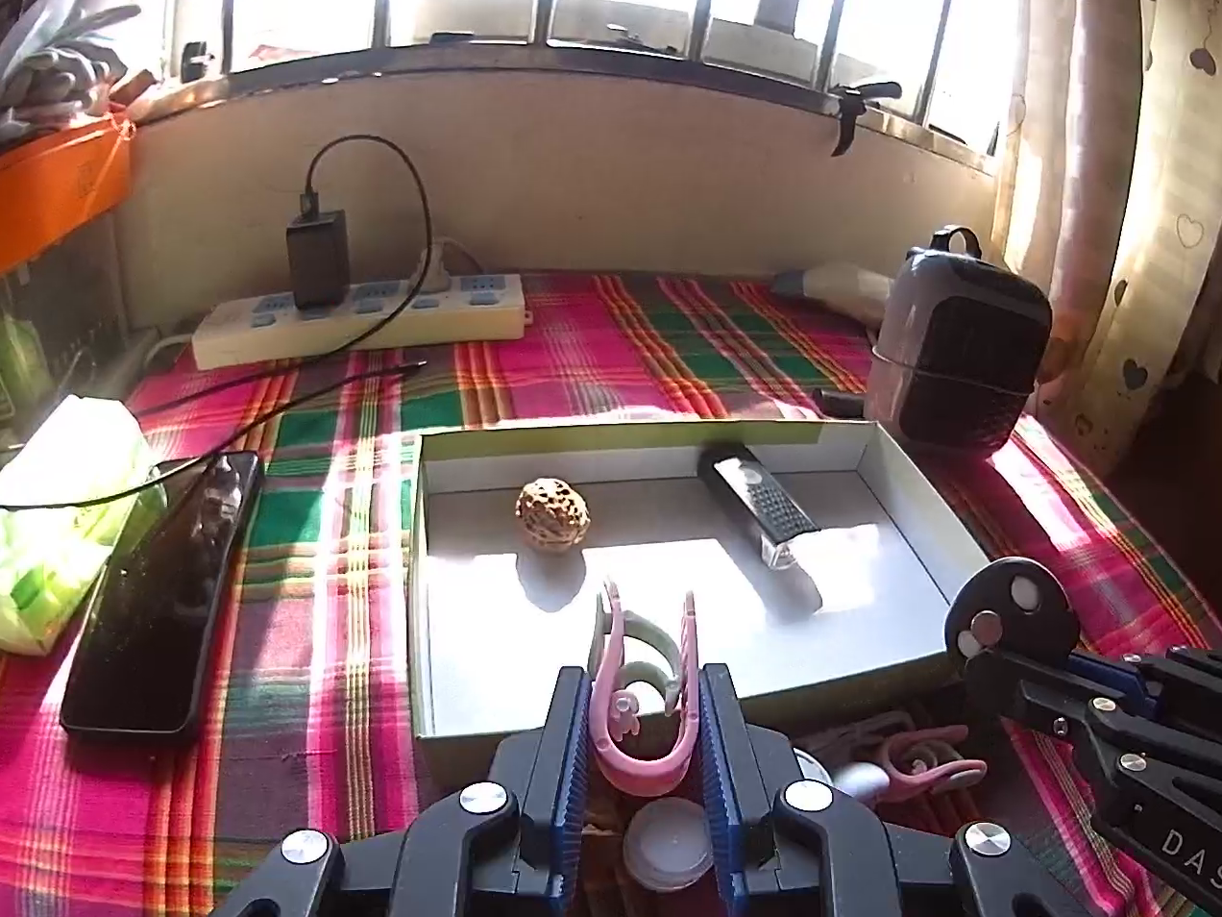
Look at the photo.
Can you tell me which is farther away, the shallow white box at (921, 495) or the walnut at (553, 514)?
a) the walnut
b) the shallow white box
Answer:
b
How wide do my fingers need to spread to hold the walnut at (553, 514)?
a) 2.8 centimetres
b) 5.8 centimetres
Answer:
a
The pink clip at (648, 777) or the plaid-covered tabletop at (335, 418), farther from camera?
a) the plaid-covered tabletop
b) the pink clip
Answer:
a
